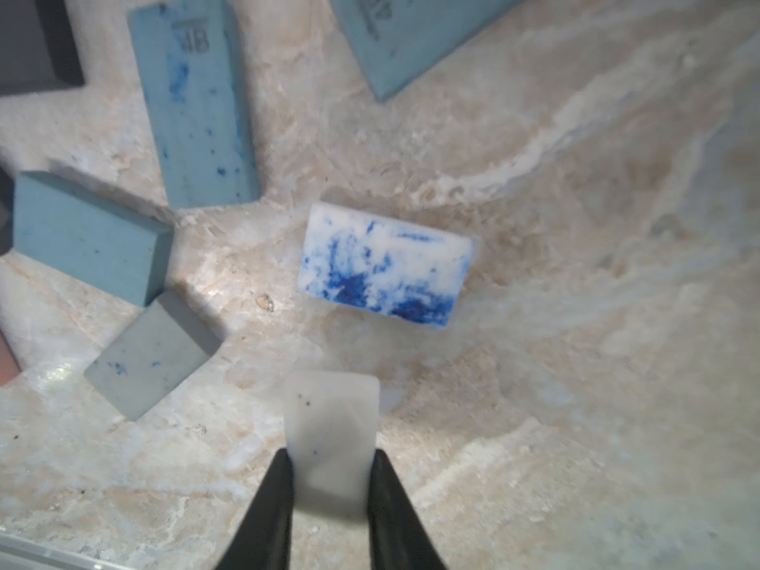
the grey eraser @ (x=166, y=345) physical width = 1 inch
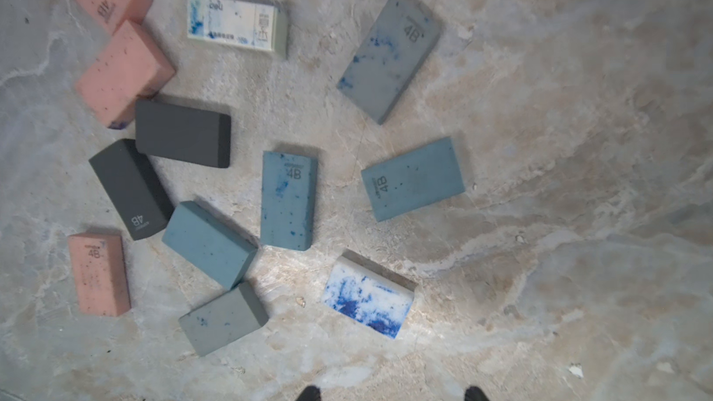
the teal eraser @ (x=210, y=245) physical width = 1 inch
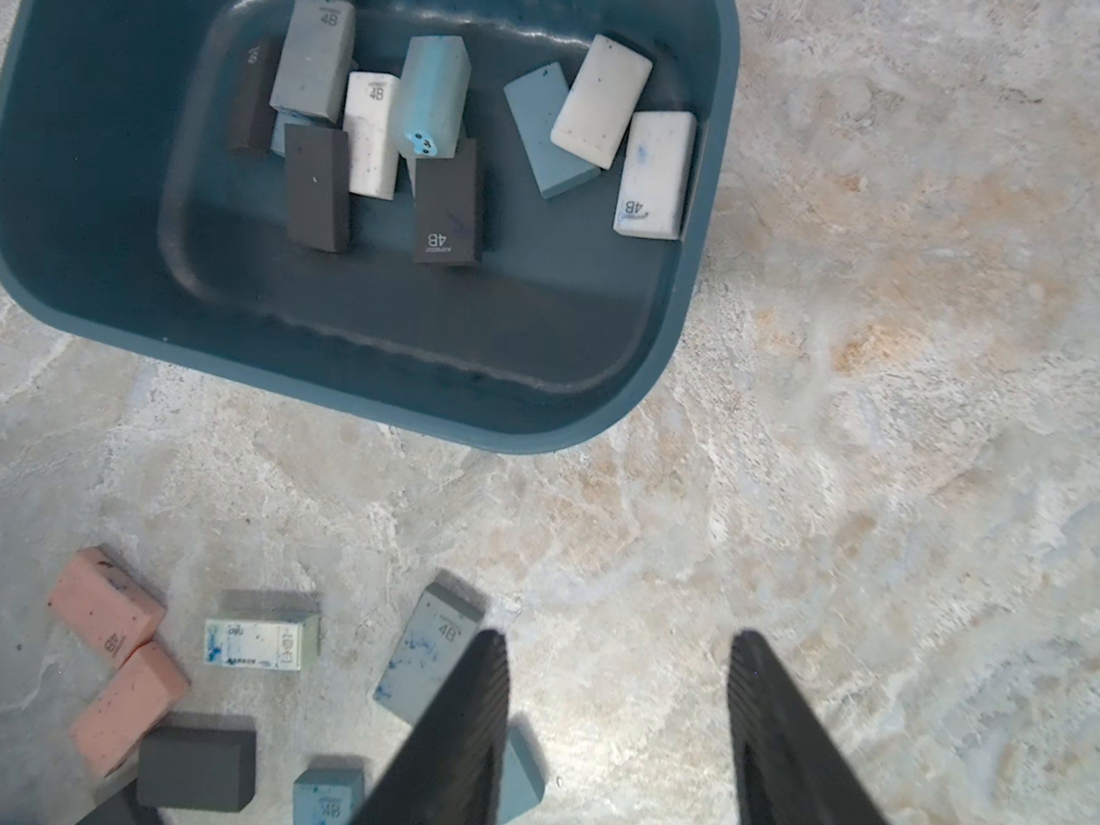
the small white eraser @ (x=611, y=79) physical width = 1 inch
